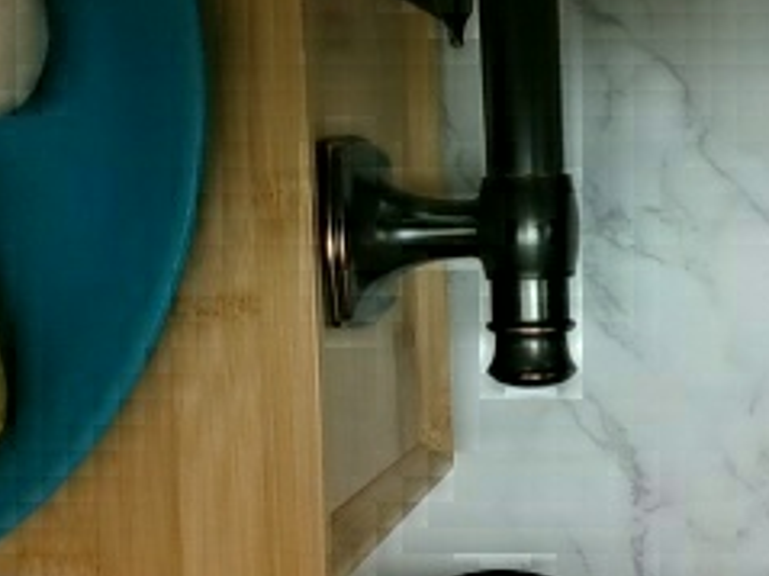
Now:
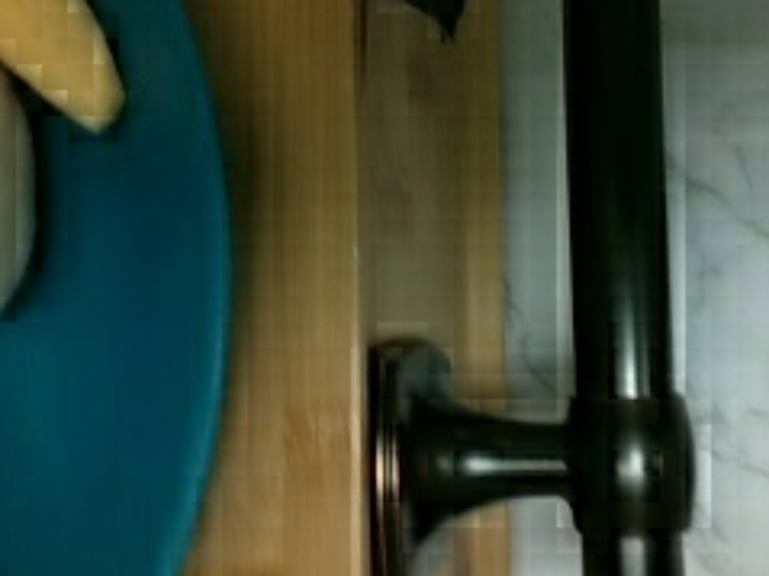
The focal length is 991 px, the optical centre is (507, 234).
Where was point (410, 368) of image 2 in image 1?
[353, 156]
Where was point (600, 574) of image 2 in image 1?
[503, 309]
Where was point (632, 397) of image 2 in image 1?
[528, 177]
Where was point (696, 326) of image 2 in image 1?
[602, 139]
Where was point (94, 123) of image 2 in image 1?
out of view
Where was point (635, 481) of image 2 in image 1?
[531, 238]
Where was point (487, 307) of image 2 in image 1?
[425, 125]
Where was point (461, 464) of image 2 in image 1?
[394, 234]
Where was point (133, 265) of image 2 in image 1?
[127, 64]
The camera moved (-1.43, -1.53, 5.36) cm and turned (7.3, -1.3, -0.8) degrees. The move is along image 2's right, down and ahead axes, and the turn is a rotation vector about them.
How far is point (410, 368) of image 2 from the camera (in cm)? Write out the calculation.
Match in image 1: (353, 156)
Lens distortion: small
Without the rotation = (353, 156) rotated by (-7.3, 1.3, 0.8) degrees = (376, 281)
Disparity in y = 281 - 368 = -87 px
Pixels from centre = 281 - 234 = 47 px
Depth = (focal length × move down - pixels from centre × move ahead) / disparity = (991 × (-1.53) - 47 × 5.36) / (-87) = (-1516.23 - 251.92) / (-87) = -1768.15 / (-87) = 20.3 cm
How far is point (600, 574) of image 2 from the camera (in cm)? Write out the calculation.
Match in image 1: (503, 309)
Lens distortion: small
Without the rotation = (503, 309) rotated by (-7.3, 1.3, 0.8) degrees = (524, 438)
Disparity in y = 438 - 574 = -136 px
Pixels from centre = 438 - 234 = 204 px
Depth = (focal length × move down - pixels from centre × move ahead) / disparity = (991 × (-1.53) - 204 × 5.36) / (-136) = (-1516.23 - 1093.44) / (-136) = -2609.67 / (-136) = 19.2 cm
